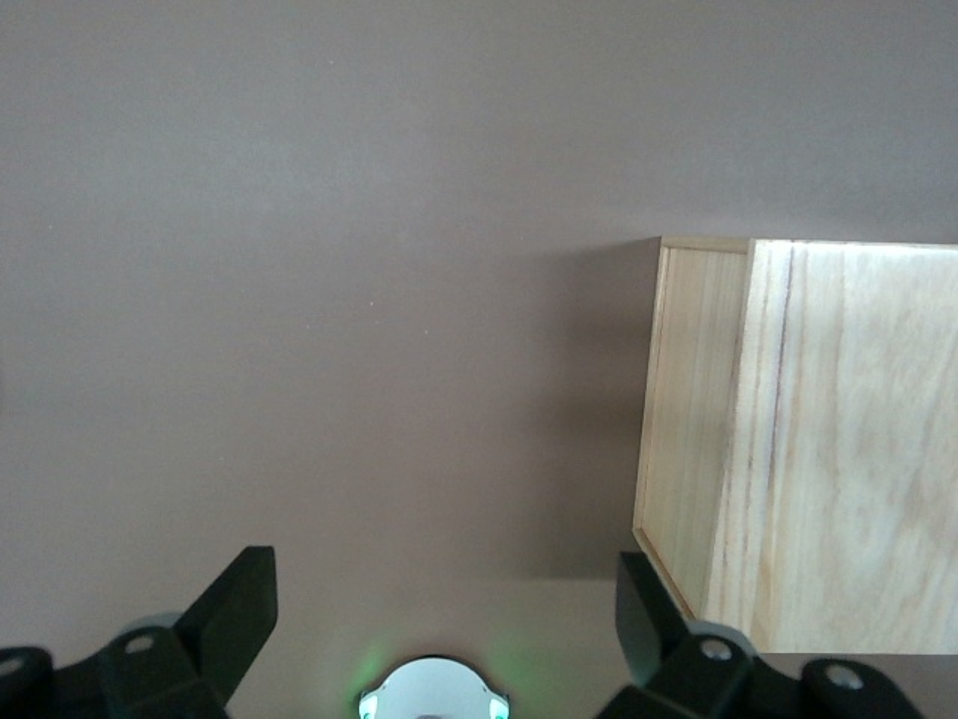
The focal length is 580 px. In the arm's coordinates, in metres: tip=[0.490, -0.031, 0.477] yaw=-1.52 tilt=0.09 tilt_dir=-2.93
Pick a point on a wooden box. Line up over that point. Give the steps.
Wooden box: at (797, 502)
Going straight down, the gripper lands at: (467, 343)
Gap right in the picture ~ 0.261 m
Gap up in the picture ~ -0.103 m
Picture right, in the arm's axes = (cos(yaw), sin(yaw)) = (cos(-1.52), sin(-1.52)) = (0.051, -0.999)
Picture up, in the arm's axes = (-sin(yaw), cos(yaw)) = (0.999, 0.051)
Move = gap right * picture right + gap up * picture up = 0.261 * (0.051, -0.999) + (-0.103) * (0.999, 0.051) = (-0.090, -0.266) m
New position = tip + move = (0.490, -0.031) + (-0.090, -0.266) = (0.400, -0.297) m
Length of the move = sqrt((-0.090)**2 + (-0.266)**2) = 0.281 m
Lined up before the move (within 0.02 m)? 0.281 >= 0.02, so no
